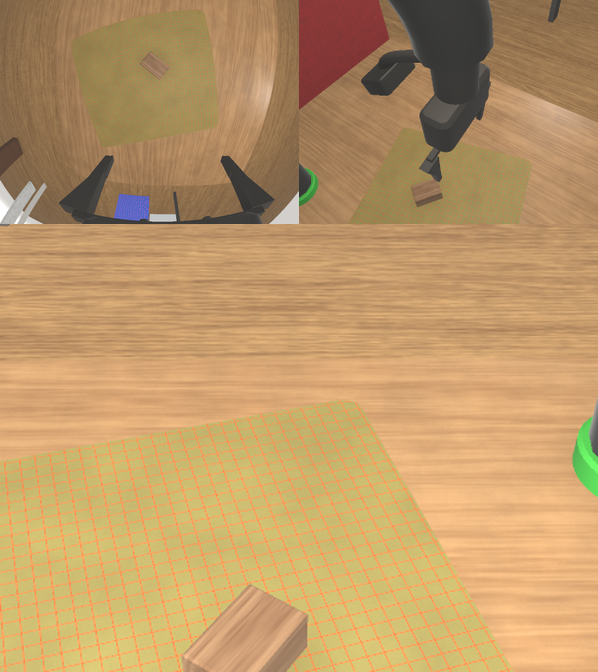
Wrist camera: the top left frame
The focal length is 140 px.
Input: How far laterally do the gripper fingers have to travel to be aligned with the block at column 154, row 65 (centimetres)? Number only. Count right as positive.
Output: -2.0
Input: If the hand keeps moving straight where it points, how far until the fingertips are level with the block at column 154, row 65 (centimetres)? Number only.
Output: 21.7
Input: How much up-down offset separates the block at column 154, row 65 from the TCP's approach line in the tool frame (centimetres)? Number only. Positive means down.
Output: -8.1
